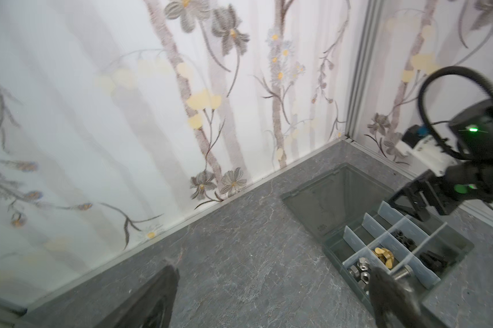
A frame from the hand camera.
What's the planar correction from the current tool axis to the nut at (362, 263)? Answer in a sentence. To center the nut at (362, 263) on the tool axis, the gripper moves 215 millimeters right and 309 millimeters down.
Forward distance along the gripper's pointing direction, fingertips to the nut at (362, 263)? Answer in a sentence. The gripper's remaining advance to be level with the nut at (362, 263) is 243 millimeters.
